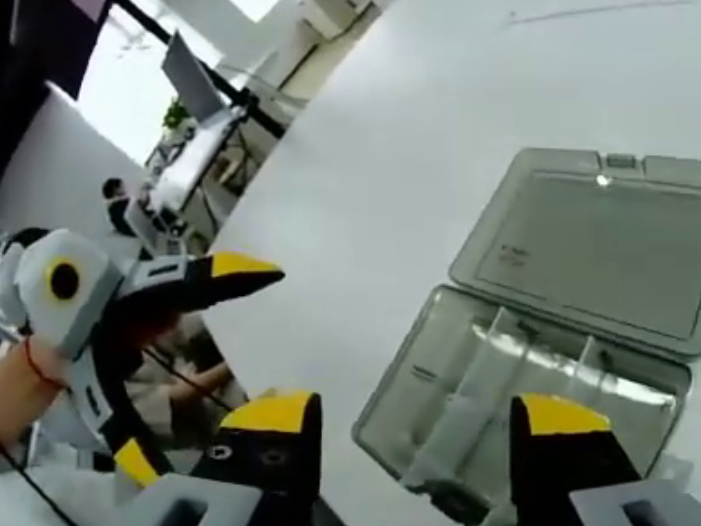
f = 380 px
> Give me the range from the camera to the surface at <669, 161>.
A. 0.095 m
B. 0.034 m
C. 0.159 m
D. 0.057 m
C
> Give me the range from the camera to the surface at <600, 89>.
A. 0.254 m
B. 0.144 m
A
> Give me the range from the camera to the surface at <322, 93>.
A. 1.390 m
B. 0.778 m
B
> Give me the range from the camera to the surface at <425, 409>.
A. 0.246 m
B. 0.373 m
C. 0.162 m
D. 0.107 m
A
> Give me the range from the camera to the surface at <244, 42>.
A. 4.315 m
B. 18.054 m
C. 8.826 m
A
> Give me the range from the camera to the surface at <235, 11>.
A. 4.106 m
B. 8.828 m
A
